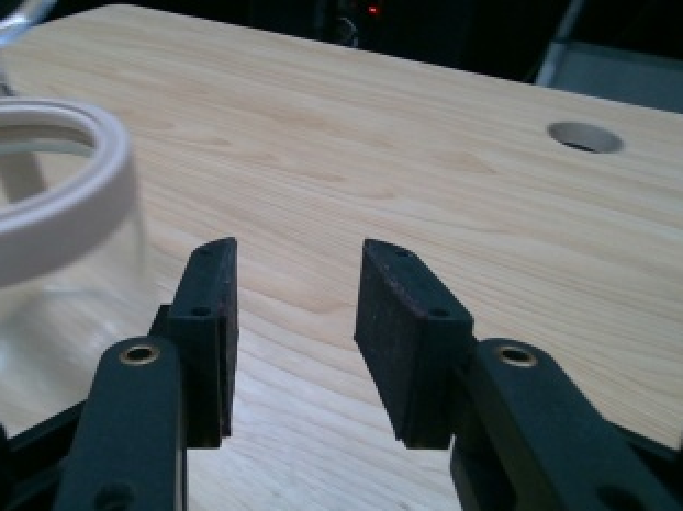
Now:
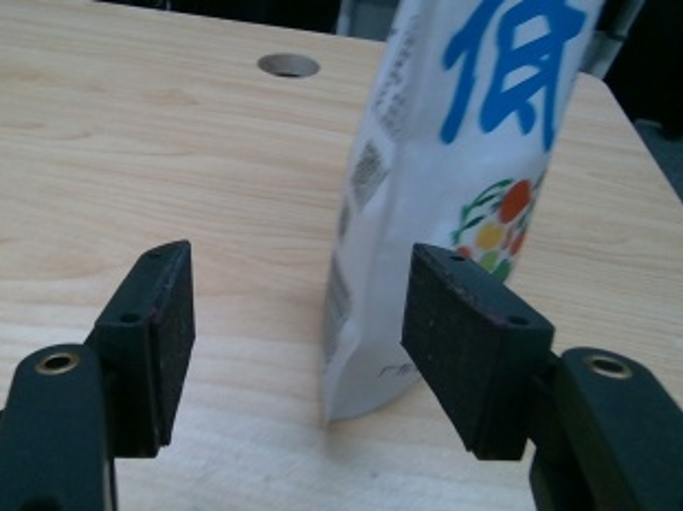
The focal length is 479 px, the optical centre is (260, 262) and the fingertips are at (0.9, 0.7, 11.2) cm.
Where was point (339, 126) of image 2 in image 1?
[673, 219]
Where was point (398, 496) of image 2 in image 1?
out of view
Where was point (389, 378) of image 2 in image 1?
out of view
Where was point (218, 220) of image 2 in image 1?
[566, 321]
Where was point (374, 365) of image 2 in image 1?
out of view
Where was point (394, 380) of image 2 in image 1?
out of view
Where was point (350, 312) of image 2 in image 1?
out of view
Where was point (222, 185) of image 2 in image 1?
[558, 277]
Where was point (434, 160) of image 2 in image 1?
out of view
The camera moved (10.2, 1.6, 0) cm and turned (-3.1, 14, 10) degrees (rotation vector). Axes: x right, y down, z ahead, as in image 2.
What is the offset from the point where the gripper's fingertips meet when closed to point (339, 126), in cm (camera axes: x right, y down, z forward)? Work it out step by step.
Same point in image 1: (673, 219)
Lens distortion: small
With the camera's turn undone = (673, 219) rotated by (3.1, -14, -10) degrees = (492, 149)
Disparity in x = 492 - 339 = 153 px
Pixels from centre = 492 - 260 = 232 px
Depth = (focal length * move right - pixels from centre * move ahead) / disparity = (479 * 10.2 - 232 * 0) / 153 = (4885.8 - 0) / 153 = 4885.8 / 153 = 31.9 cm
Right of the camera = (x - centre x) * depth / focal length = (339 - 260) * 31.9 / 479 = 5.3 cm
Down from the camera = (y - centre y) * depth / focal length = (126 - 262) * 31.9 / 479 = -9.1 cm
From the fingertips = (right, down, depth) - fingertips = (5.3, -9.1, 31.9) - (0.9, 0.7, 11.2) = (4.4, -9.8, 20.7) cm
Between the fingers? no
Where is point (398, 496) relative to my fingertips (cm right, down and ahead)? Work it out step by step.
Same point in image 1: out of view, so can't triangulate
Estimated depth ~ 14.5 cm
Right of the camera = (x - centre x) * depth / focal length = (398 - 260) * 14.5 / 479 = 4.2 cm
Down from the camera = (y - centre y) * depth / focal length = (496 - 262) * 14.5 / 479 = 7.1 cm
From the fingertips = (right, down, depth) - fingertips = (4.2, 7.1, 14.5) - (0.9, 0.7, 11.2) = (3.3, 6.4, 3.3) cm
Between the fingers? no
